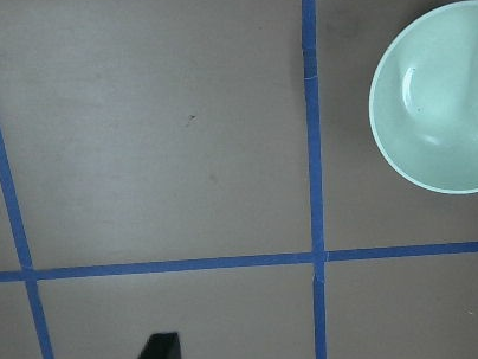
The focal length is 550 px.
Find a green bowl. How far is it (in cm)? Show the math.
Position in the image: (469, 87)
Edges: (467, 1), (467, 192)
Span in pixels = 192 - 1 = 191 px
Real span ~ 13.3 cm
Depth = focal length * real span / span in pixels = 550 * 13.3 / 191 = 38.3 cm
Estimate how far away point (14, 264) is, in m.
0.462
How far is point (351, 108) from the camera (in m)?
0.429
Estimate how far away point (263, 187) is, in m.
0.448
